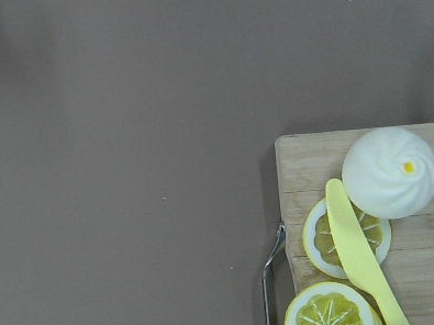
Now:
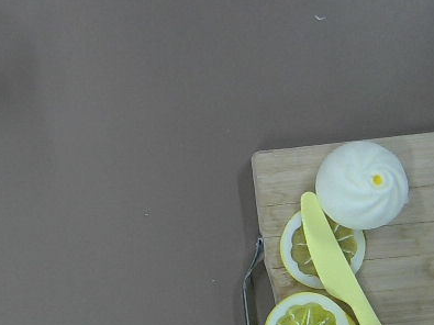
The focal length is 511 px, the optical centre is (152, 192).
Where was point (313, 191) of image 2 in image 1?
[339, 178]
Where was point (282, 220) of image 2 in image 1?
[306, 207]
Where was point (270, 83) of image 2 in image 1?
[296, 66]
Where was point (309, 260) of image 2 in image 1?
[332, 249]
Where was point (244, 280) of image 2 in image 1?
[264, 268]
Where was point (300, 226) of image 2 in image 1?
[324, 214]
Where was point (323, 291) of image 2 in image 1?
[346, 281]
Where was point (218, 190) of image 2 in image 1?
[239, 175]
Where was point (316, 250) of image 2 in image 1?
[341, 239]
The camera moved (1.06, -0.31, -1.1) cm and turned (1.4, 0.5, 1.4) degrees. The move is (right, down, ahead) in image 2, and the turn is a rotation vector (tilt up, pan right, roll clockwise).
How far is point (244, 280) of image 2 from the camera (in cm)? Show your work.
Match in image 1: (264, 268)
Lens distortion: small
Corrected for the turn = (264, 268) rotated by (-1.4, -0.5, -1.4) degrees = (262, 278)
Parallax in x = 262 - 244 = 18 px
Pixels from centre = 262 - 152 = 110 px
Depth = (focal length * move right - pixels from centre * move ahead) / parallax = (511 * 1.06 - 110 * (-1.1)) / 18 = (541.66 - (-121)) / 18 = 662.66 / 18 = 36.8 cm
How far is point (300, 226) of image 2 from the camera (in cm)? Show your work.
Match in image 1: (324, 214)
Lens distortion: small
Corrected for the turn = (324, 214) rotated by (-1.4, -0.5, -1.4) degrees = (320, 222)
Parallax in x = 320 - 300 = 20 px
Pixels from centre = 320 - 152 = 168 px
Depth = (focal length * move right - pixels from centre * move ahead) / parallax = (511 * 1.06 - 168 * (-1.1)) / 20 = (541.66 - (-184.8)) / 20 = 726.46 / 20 = 36.3 cm
